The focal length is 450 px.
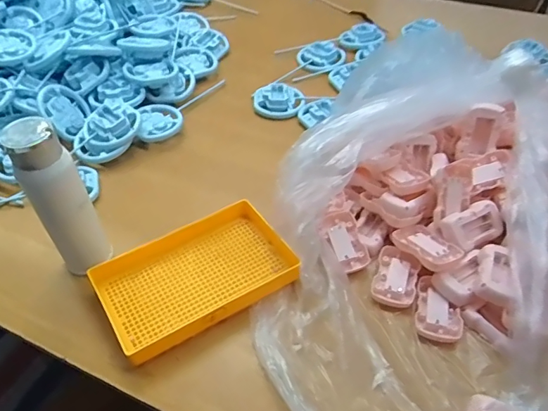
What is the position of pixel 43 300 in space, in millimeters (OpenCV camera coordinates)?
(-314, 130, 589)

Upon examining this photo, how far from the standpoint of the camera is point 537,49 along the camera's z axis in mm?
1049

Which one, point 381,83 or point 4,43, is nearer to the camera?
point 381,83

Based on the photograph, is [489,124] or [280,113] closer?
[489,124]

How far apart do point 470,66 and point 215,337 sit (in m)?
0.566

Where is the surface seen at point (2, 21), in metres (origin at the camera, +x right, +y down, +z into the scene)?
(-0.565, -0.379, 0.959)

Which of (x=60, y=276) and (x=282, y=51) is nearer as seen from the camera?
(x=60, y=276)

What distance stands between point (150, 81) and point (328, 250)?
535mm

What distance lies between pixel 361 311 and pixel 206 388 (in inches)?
8.31

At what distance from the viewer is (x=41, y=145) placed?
0.499 m

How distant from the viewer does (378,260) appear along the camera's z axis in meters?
0.627

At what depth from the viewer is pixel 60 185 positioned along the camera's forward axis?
0.531m

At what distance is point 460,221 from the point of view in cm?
59.9

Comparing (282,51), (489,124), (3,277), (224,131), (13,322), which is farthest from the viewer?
(282,51)

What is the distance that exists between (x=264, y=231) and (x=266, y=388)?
23.6 cm

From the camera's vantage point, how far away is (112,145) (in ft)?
2.603

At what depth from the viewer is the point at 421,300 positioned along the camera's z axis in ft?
1.897

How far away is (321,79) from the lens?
1023 millimetres

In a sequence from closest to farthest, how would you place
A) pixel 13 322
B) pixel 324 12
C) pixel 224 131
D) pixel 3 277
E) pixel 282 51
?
pixel 13 322 < pixel 3 277 < pixel 224 131 < pixel 282 51 < pixel 324 12

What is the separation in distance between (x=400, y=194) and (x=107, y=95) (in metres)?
0.581

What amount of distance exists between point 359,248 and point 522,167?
0.239 m

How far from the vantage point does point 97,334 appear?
55.3 centimetres

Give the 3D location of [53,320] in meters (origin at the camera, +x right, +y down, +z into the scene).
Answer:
(-0.289, 0.151, 0.565)
